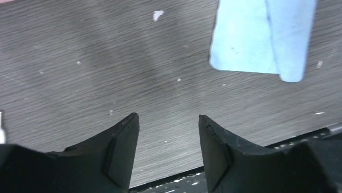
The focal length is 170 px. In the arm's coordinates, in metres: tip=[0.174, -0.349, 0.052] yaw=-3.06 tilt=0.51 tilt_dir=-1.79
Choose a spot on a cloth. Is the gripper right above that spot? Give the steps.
Cloth: pixel (262, 36)
Where the gripper would land: (162, 100)
Gap right in the image ≈ 0.099 m
Gap up in the image ≈ 0.064 m
Image right, in the arm's axes = (cos(yaw), sin(yaw)) = (cos(-3.06), sin(-3.06)) = (-0.997, -0.082)
Image up, in the arm's axes = (-sin(yaw), cos(yaw)) = (0.082, -0.997)
Move = gap right · image right + gap up · image up = 0.099 · (-0.997, -0.082) + 0.064 · (0.082, -0.997) = (-0.093, -0.072) m
Goal = tip + move = (0.174, -0.349) + (-0.093, -0.072) = (0.081, -0.421) m
Length of the move = √((-0.093)² + (-0.072)²) = 0.118 m
Lined up (within 0.02 m)? 0.118 ≥ 0.02, so no
